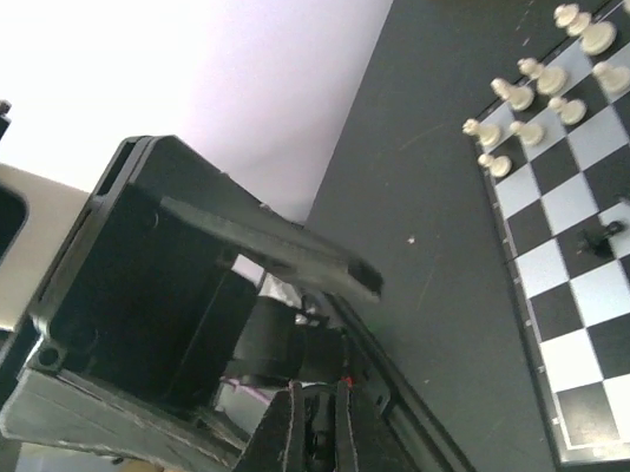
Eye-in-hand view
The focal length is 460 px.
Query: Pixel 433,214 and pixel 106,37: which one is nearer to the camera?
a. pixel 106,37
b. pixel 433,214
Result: b.
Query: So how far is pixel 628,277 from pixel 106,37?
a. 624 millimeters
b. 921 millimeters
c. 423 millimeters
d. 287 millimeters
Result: a.
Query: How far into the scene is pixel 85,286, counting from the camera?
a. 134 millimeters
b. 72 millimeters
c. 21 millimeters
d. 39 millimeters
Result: a.
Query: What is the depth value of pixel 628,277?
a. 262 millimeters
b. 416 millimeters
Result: a.
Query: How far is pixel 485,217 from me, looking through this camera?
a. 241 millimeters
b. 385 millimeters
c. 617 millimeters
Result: b.
